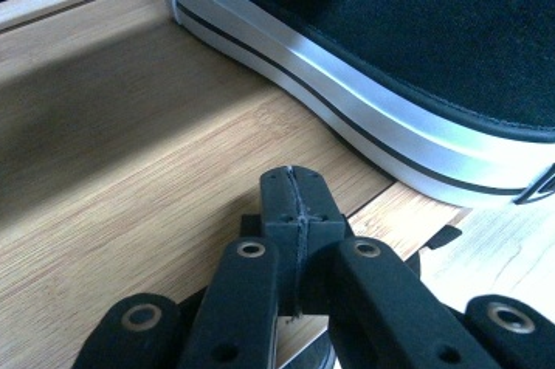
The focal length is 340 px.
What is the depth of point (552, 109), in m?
0.087
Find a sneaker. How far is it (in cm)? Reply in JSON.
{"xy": [442, 81], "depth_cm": 9.7}
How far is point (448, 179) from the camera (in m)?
0.104
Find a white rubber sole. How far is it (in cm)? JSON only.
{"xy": [473, 168], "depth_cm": 9.8}
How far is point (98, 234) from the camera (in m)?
0.112
